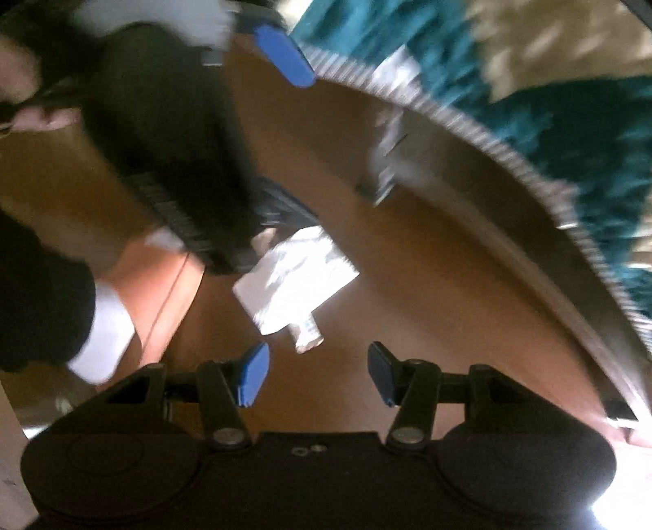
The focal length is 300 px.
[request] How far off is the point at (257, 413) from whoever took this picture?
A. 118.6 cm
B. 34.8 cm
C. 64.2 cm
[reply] B.
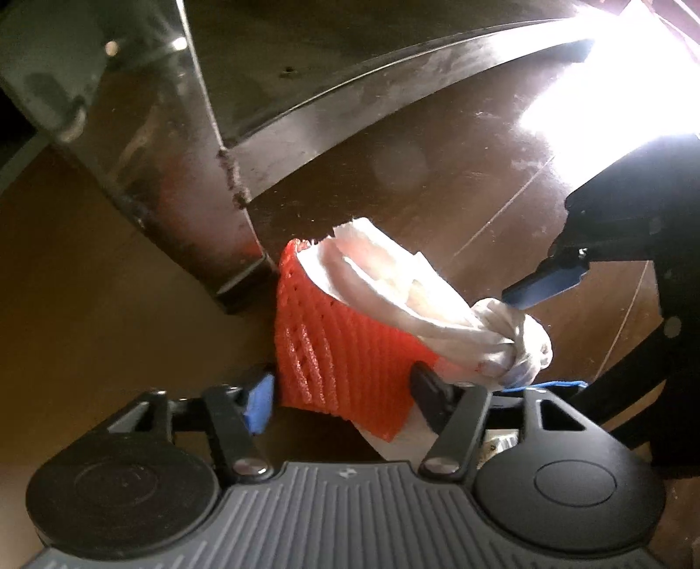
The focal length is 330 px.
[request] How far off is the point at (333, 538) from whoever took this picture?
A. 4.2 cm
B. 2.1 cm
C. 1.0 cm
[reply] A.
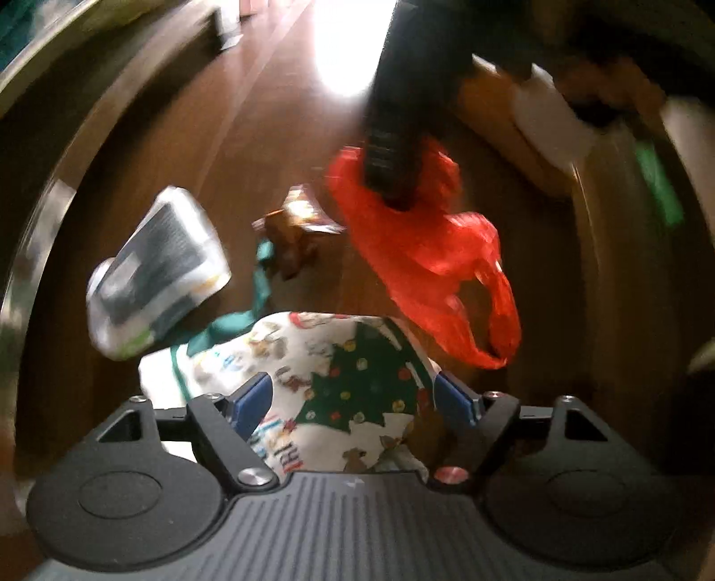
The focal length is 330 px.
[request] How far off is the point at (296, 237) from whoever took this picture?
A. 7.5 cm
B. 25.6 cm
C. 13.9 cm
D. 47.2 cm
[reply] B.
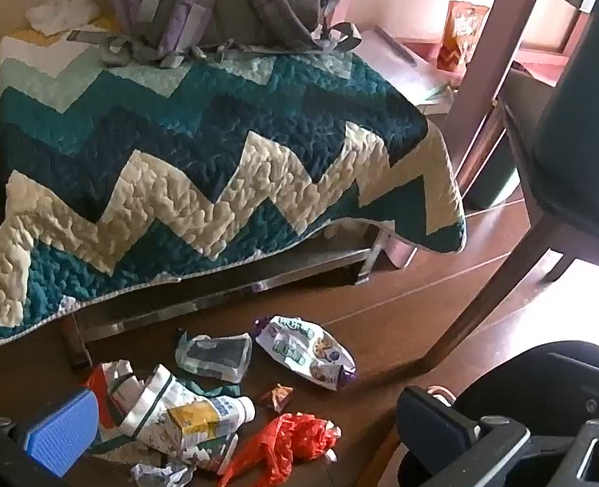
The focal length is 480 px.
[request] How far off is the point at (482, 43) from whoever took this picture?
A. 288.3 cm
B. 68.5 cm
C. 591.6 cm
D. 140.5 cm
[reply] B.
